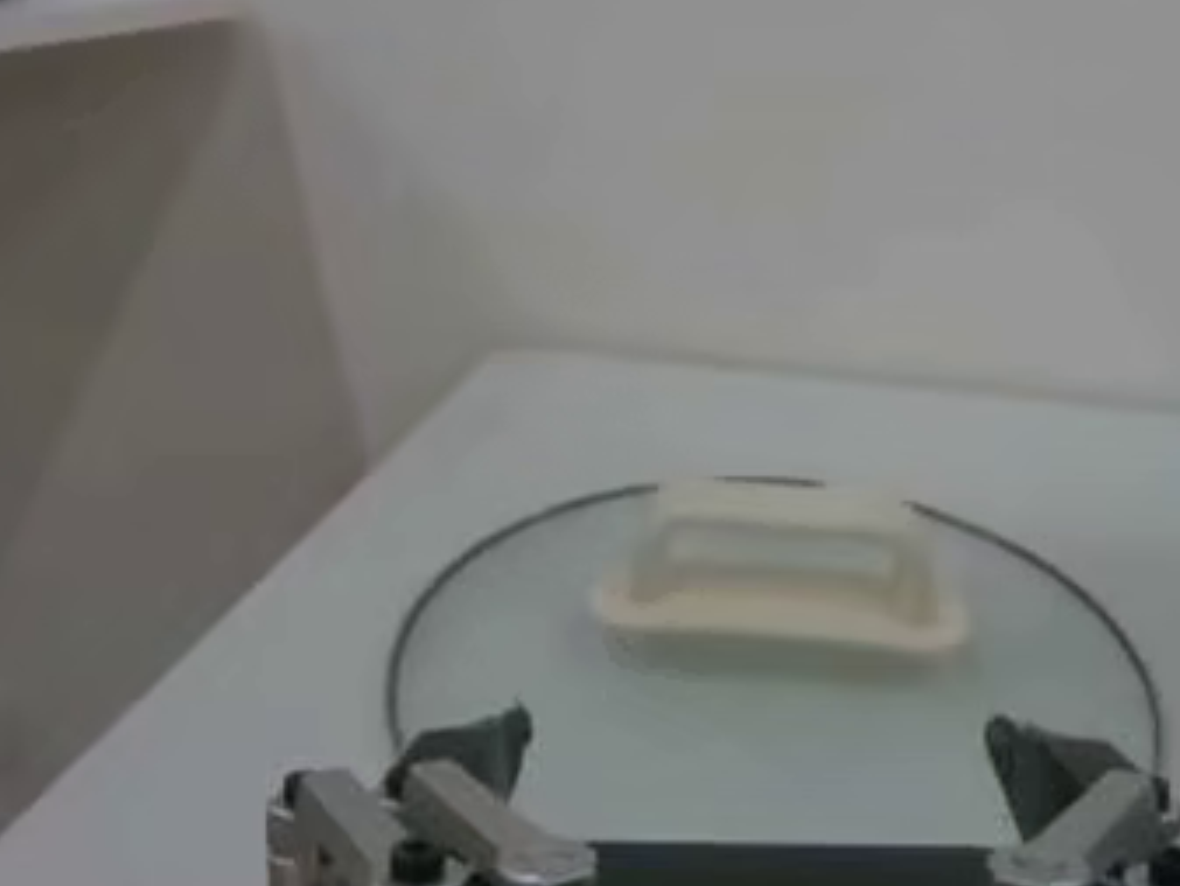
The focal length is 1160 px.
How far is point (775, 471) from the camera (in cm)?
58.3
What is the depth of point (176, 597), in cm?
88.2
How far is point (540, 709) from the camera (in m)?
0.411
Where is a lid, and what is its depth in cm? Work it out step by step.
Position in the image: (779, 744)
Edge pixels: (397, 663), (1143, 676)
Apparent span = √((1143 - 397)² + (676 - 663)²) = 746 px
Real span ≈ 28.2 cm
Depth = focal length × real span / apparent span = 1160 × 28.2 / 746 = 43.8 cm
